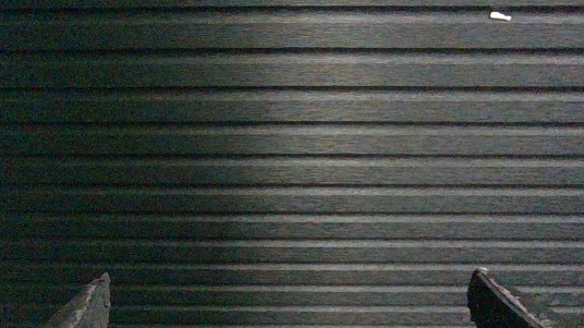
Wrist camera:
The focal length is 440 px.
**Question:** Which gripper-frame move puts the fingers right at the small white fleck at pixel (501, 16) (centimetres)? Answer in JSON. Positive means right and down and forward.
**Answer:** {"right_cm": 12.9, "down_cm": -3.2, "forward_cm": 18.3}

